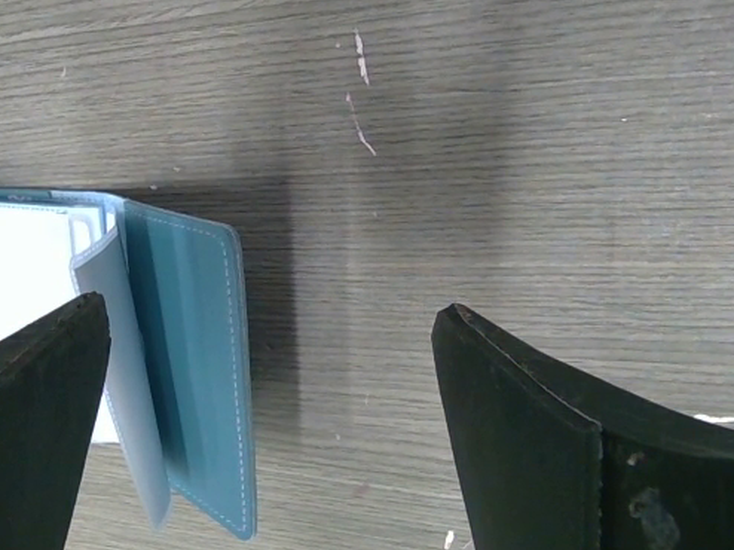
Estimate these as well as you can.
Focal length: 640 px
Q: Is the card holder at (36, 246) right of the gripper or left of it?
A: Left
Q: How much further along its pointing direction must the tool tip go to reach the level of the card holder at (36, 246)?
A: 6.8 centimetres
